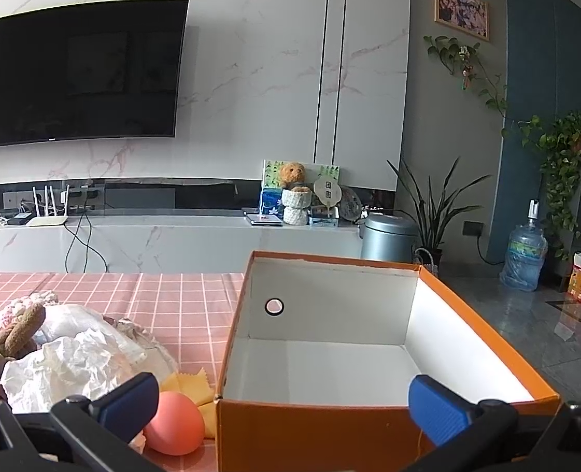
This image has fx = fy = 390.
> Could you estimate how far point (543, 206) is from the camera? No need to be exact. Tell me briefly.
2.2 m, roughly.
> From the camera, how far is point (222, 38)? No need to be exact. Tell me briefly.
Roughly 1.7 m from the viewpoint.
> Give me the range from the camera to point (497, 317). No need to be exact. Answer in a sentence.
The camera is 1.7 m from point (497, 317).
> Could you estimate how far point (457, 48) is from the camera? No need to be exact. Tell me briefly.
About 2.0 m from the camera.
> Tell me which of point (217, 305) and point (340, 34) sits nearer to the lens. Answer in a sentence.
I'd say point (217, 305).
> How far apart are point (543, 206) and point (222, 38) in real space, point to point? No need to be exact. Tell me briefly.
Just about 2.2 m.
